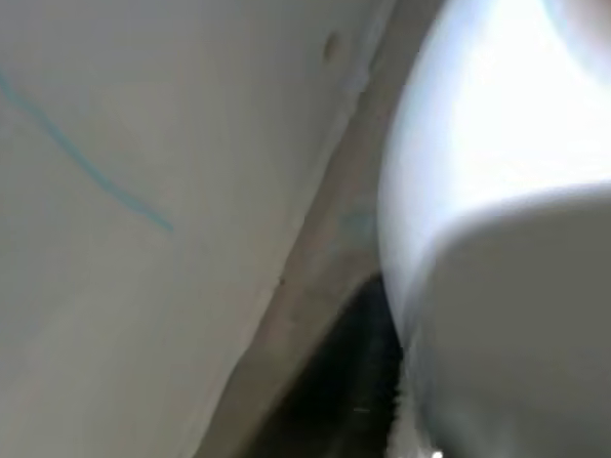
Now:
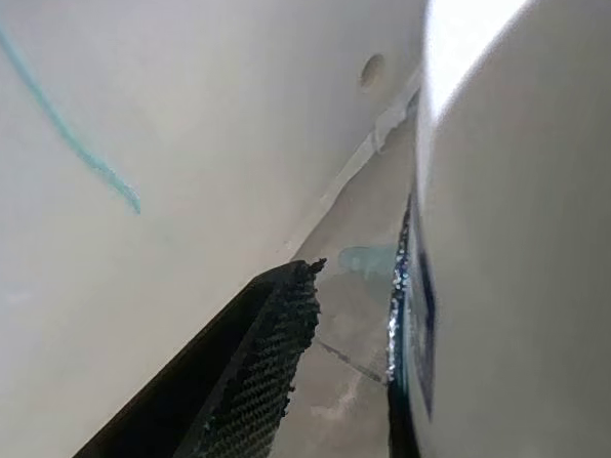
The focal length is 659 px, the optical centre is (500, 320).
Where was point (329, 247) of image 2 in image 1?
[329, 216]
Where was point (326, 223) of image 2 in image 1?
[322, 196]
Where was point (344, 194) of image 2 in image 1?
[334, 172]
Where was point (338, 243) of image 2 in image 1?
[336, 211]
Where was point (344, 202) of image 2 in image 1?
[335, 179]
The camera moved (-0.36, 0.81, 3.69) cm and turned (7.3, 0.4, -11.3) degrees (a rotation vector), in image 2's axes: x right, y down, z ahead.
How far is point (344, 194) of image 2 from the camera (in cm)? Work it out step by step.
In image 1: (334, 172)
Lens distortion: small
With the camera's turn undone = (334, 172) rotated by (-7.3, -0.4, 11.3) degrees = (356, 228)
Shift in y = 228 − 194 = 34 px
Pixels from centre = 228 − 320 = -92 px
Depth = (focal length × move down − pixels from centre × move ahead) ÷ shift = (659 × 0.81 − (-92) × 3.69) ÷ 34 = (533.79 − (-339.48)) ÷ 34 = 873.27 ÷ 34 = 25.7 cm
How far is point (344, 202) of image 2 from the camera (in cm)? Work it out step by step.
In image 1: (335, 179)
Lens distortion: small
With the camera's turn undone = (335, 179) rotated by (-7.3, -0.4, 11.3) degrees = (356, 235)
Shift in y = 235 − 202 = 33 px
Pixels from centre = 235 − 320 = -85 px
Depth = (focal length × move down − pixels from centre × move ahead) ÷ shift = (659 × 0.81 − (-85) × 3.69) ÷ 33 = (533.79 − (-313.65)) ÷ 33 = 847.44 ÷ 33 = 25.7 cm
